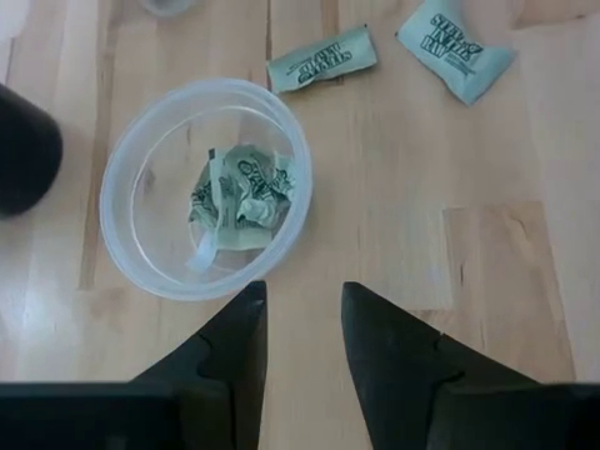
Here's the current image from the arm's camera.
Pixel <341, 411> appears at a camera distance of 19.2 cm.
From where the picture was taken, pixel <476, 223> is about 19.9 cm away.
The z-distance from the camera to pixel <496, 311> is 18.7 cm.
